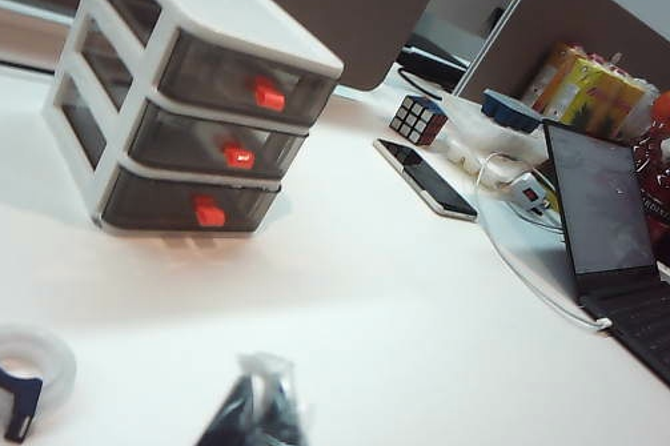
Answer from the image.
Input: Is the drawer at pixel x=171, y=141 left or right of the gripper, and by how much? I need it in cm. Number only. Count right as positive.
Output: -8.9
Input: How far in the gripper's pointing direction does the drawer at pixel x=171, y=141 lie beyond the fingertips? I need it in cm. Number only.
Output: 28.0
